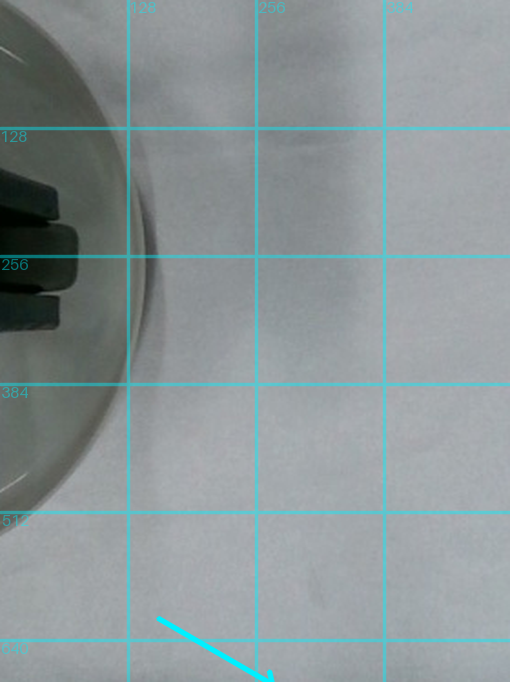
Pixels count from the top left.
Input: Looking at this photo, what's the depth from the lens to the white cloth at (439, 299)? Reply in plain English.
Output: The white cloth at (439, 299) sits 197 mm from the camera.
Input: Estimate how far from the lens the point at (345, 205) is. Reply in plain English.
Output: The camera is separated from the point at (345, 205) by 200 mm.
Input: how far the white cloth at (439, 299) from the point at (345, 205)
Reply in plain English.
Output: The segment joining the white cloth at (439, 299) and the point at (345, 205) has a length of 38 mm.
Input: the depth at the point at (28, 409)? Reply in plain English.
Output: The point at (28, 409) lies at roughly 206 mm from the camera.
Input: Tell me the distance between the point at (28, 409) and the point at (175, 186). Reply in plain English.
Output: A straight line from the point at (28, 409) to the point at (175, 186) would be 78 mm long.
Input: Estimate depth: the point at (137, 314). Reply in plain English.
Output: The scene depth at the point at (137, 314) is 202 mm.
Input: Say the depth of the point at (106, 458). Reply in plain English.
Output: The point at (106, 458) lies at roughly 216 mm from the camera.
